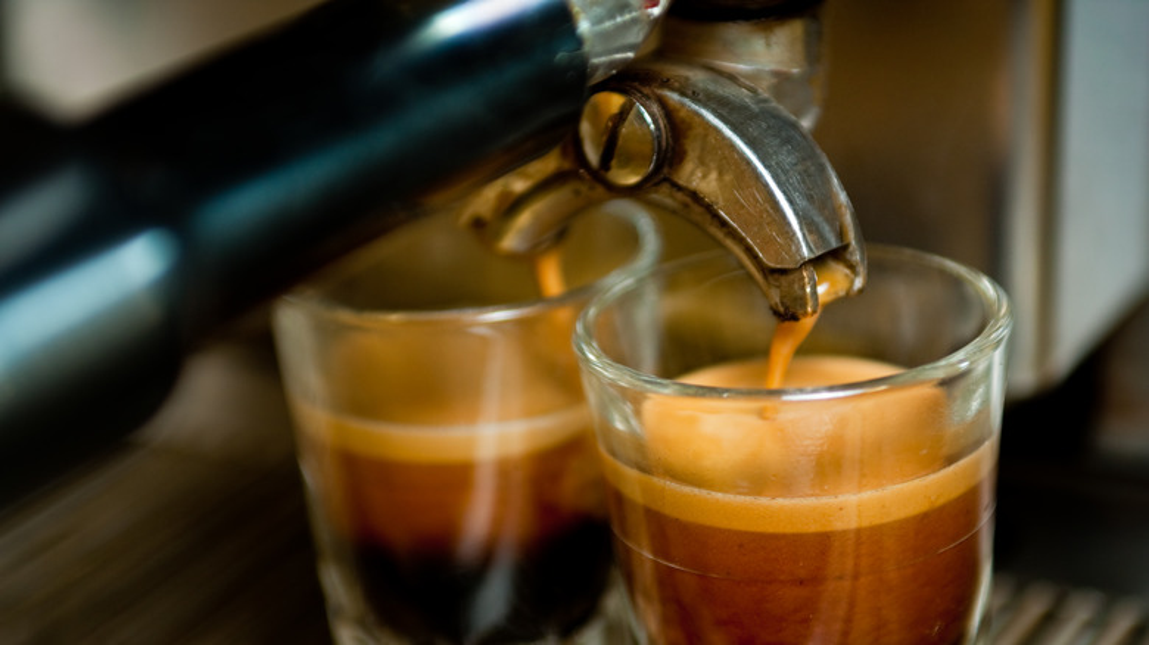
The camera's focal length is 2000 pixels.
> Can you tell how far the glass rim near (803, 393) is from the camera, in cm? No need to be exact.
26 cm or so.
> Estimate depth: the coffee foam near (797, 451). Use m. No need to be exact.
It's roughly 0.26 m from the lens.
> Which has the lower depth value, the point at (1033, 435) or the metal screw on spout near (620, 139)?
I'd say the metal screw on spout near (620, 139).
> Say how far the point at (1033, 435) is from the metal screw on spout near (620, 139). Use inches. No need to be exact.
Roughly 6 in.
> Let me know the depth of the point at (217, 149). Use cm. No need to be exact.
21 cm from the camera.
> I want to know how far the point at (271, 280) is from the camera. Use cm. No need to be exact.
22 cm.
